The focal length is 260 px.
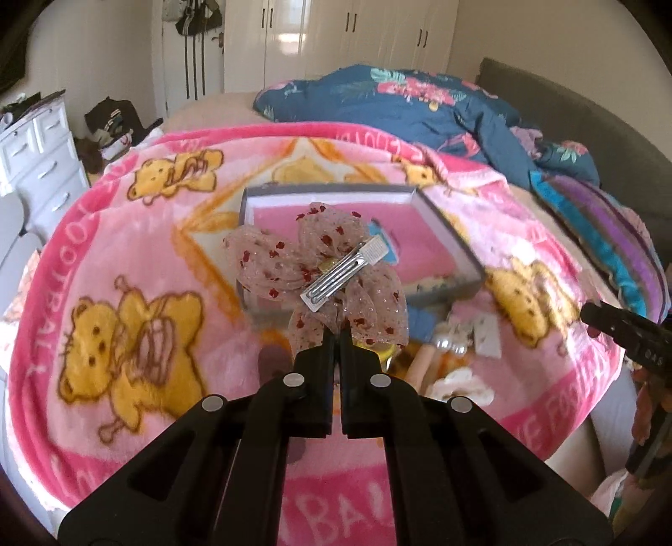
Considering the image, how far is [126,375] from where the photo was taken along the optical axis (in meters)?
0.18

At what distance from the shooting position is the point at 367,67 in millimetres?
619

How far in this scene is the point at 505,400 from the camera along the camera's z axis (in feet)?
0.70

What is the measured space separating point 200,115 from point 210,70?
2236 millimetres

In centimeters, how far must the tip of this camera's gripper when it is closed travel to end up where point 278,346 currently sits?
11.4

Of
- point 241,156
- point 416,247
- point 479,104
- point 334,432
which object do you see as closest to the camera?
point 334,432

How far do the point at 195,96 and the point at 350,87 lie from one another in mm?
2889

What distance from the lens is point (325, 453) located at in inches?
6.87

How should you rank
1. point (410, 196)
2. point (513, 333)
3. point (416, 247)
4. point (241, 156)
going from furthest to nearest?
1. point (241, 156)
2. point (410, 196)
3. point (416, 247)
4. point (513, 333)

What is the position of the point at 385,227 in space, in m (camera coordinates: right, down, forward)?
(0.078, -0.063, 0.399)

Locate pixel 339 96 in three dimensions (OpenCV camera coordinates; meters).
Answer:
(0.012, -0.468, 0.599)

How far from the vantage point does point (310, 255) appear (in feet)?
0.41

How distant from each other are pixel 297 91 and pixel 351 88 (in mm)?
208

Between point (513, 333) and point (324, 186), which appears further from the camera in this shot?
point (324, 186)

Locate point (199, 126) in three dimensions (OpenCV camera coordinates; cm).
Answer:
(-49.9, -51.9, 75.1)

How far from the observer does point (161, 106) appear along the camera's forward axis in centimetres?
219.0

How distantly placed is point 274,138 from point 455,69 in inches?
111.00

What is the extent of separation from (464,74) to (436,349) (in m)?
3.00

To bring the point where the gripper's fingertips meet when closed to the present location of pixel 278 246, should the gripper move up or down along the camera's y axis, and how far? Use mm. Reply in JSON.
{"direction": "up", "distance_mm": 45}

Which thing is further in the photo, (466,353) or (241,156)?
(241,156)

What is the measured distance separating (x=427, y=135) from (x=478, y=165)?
16.2 cm

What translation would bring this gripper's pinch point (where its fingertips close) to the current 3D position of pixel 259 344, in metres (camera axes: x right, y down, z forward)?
(-0.076, 0.042, 0.114)

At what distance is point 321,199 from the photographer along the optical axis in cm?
41.6

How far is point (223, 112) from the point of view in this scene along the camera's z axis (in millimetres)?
886

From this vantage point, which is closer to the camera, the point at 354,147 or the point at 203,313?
the point at 203,313

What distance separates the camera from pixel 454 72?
205.2cm

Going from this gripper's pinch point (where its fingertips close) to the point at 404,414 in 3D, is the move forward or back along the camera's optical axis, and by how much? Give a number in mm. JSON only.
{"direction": "back", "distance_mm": 68}
